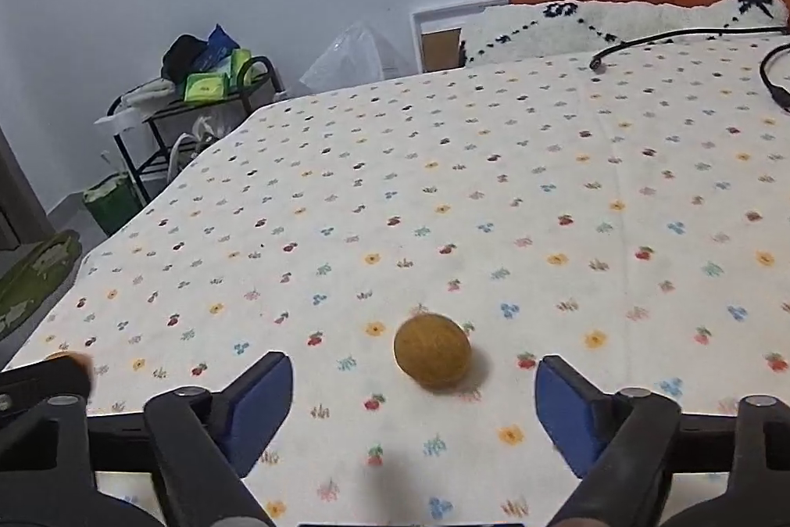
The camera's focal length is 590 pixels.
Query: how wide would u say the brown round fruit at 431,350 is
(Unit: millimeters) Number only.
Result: 29
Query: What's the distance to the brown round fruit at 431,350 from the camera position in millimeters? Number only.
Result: 194
